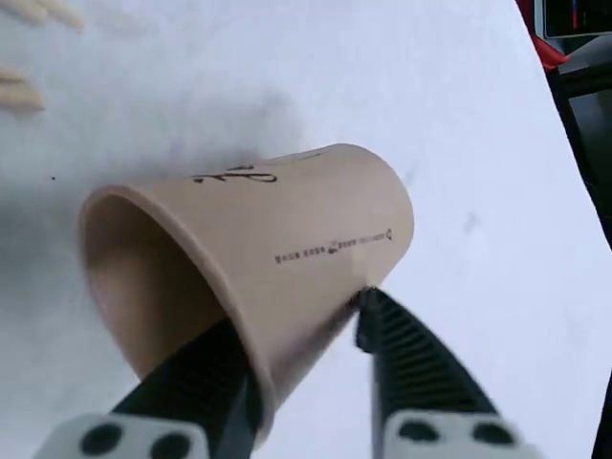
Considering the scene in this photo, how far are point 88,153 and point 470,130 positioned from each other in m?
0.230

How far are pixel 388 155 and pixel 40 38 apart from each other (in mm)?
156

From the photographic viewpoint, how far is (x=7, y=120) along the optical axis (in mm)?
118

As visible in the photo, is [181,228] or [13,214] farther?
[13,214]

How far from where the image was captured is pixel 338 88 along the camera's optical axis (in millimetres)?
202

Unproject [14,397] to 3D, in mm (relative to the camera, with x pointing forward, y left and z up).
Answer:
(120, 84, -47)

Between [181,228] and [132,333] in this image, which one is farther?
[132,333]

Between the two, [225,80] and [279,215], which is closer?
[279,215]

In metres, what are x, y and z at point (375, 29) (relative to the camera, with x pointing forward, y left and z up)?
(0.221, -0.030, 0.103)

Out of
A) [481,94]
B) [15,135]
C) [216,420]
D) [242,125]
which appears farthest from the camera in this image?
[481,94]

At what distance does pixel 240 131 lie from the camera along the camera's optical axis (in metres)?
0.167

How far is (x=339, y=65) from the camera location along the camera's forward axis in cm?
20.3

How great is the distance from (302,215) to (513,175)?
0.255m

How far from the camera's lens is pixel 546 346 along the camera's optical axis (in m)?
0.343

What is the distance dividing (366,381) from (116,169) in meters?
0.148

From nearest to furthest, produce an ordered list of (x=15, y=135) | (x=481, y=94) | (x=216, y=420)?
1. (x=216, y=420)
2. (x=15, y=135)
3. (x=481, y=94)

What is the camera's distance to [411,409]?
0.082 m

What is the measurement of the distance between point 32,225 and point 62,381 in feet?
0.153

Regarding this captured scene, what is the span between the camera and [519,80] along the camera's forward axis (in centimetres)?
33.0

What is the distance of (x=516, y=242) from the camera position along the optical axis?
1.039 ft

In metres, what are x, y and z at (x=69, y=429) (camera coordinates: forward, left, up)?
(0.073, 0.042, -0.034)

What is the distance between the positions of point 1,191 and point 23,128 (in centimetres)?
1.9

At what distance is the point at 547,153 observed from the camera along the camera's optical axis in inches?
14.05
